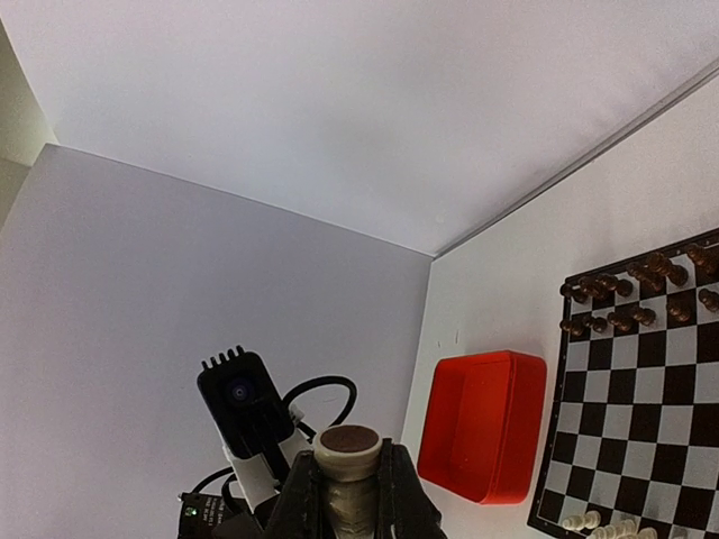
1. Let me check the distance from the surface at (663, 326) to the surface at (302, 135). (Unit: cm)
About 53.7 cm.
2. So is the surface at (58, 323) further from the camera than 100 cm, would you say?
Nope.
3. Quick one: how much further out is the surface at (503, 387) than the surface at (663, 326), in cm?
About 22.0 cm.
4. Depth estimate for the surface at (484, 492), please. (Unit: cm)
About 42.8 cm.
